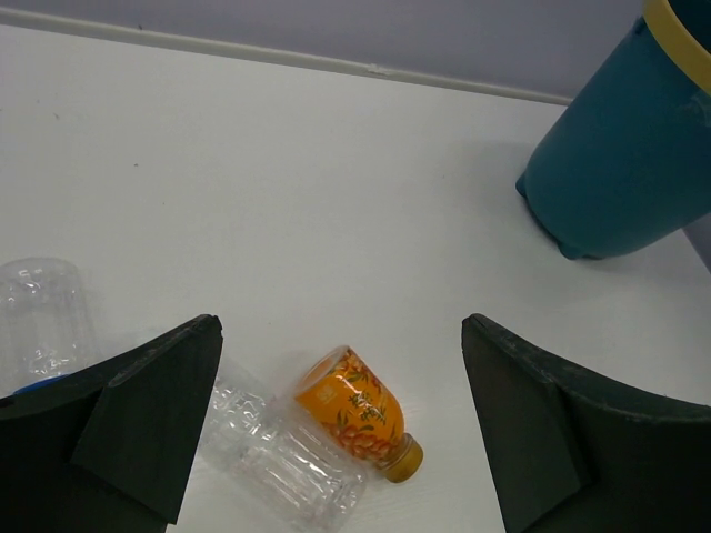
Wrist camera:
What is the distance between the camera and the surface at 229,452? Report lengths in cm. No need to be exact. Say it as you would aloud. Thirty-five centimetres.
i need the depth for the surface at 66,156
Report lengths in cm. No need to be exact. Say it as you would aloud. Forty-three centimetres.
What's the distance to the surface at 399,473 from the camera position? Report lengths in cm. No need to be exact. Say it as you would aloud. Thirty-six centimetres.
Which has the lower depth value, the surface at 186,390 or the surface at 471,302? The surface at 186,390.
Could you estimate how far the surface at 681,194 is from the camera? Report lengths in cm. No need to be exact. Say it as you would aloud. Forty-seven centimetres.
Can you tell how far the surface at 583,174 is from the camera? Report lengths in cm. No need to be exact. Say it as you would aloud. Fifty-two centimetres.
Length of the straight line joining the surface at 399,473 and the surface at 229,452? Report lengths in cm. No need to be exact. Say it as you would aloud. Fourteen centimetres.
